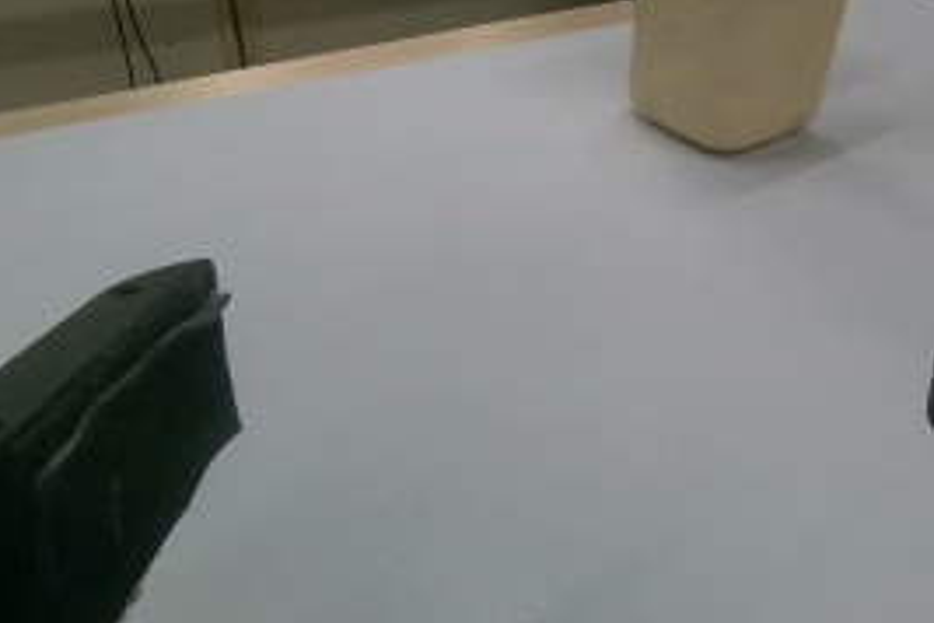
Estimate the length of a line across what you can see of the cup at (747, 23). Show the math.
True size ≈ 9.6 cm
Endpoints: (639, 12), (837, 33)
Size in pixels = √((837 − 639)² + (33 − 12)²) = 199 px
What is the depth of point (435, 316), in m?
0.276
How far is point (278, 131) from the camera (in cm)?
39.4
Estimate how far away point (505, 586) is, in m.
0.192
